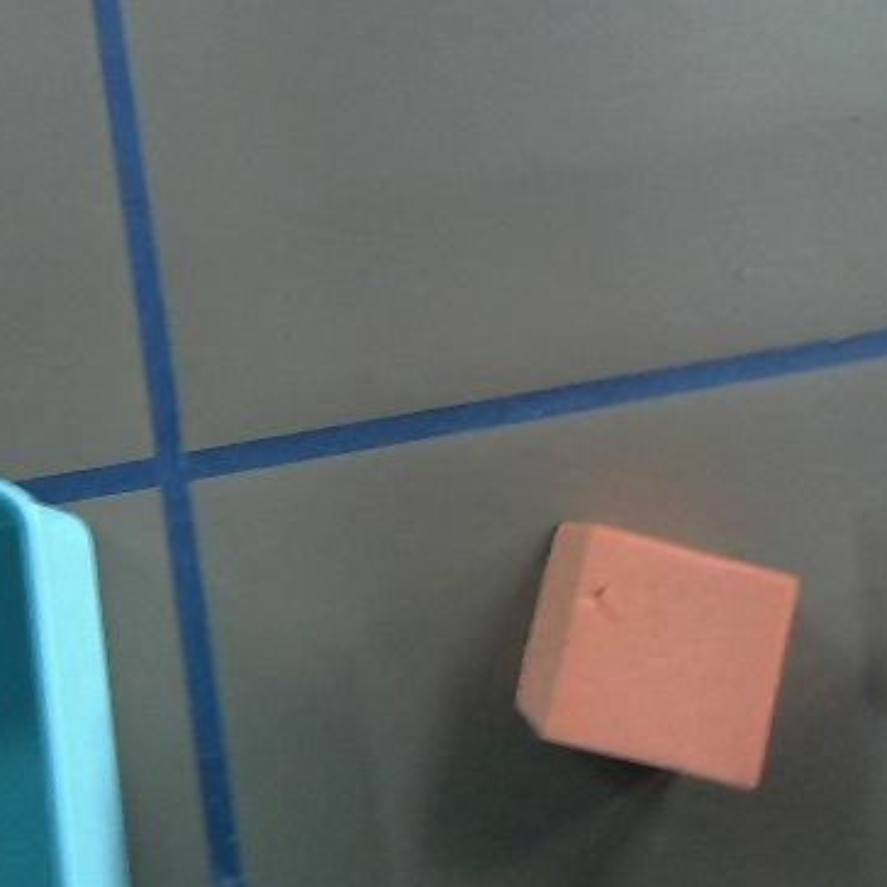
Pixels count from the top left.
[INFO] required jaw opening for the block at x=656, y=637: 6.6 cm
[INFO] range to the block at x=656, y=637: 29.0 cm
